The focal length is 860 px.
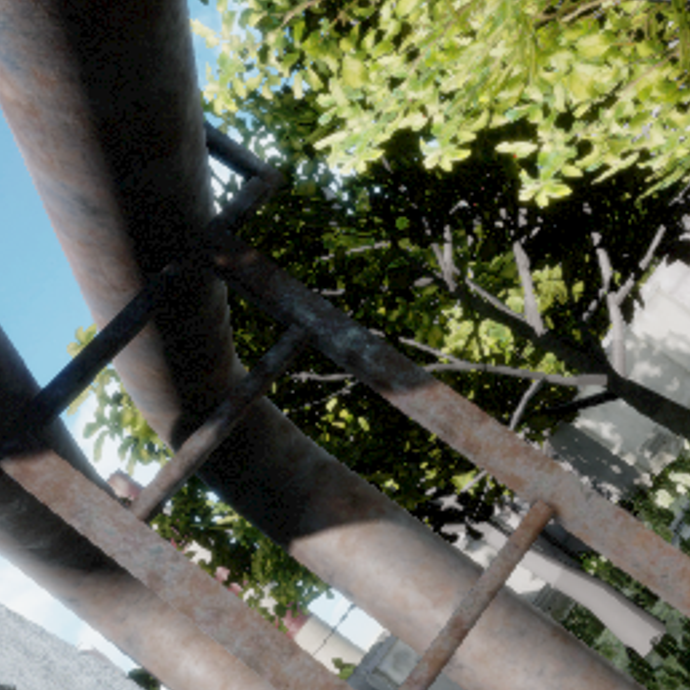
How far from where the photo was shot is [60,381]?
2.86 meters

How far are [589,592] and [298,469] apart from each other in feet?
34.8

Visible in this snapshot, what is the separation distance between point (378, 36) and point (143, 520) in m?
4.54

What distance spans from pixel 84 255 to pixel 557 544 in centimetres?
2537

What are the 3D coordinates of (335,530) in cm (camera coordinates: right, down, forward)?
(-5, 99, 436)

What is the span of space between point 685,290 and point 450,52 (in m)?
29.1

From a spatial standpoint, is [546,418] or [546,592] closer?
[546,418]

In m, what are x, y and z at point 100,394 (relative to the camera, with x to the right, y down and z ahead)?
(-1.88, 0.43, 6.59)

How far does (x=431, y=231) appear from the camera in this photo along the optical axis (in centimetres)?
940

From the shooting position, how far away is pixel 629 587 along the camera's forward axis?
641 inches

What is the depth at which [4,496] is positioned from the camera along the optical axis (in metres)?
3.01

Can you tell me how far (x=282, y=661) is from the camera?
2.46 metres

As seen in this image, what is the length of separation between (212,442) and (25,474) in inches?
23.7

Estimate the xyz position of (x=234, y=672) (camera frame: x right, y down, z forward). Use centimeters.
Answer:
(-55, 162, 397)

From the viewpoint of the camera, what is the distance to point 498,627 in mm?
4152

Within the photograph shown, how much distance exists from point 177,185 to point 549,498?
156cm

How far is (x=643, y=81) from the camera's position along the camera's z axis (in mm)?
5168

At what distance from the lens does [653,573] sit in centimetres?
266

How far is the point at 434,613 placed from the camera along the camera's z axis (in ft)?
13.8
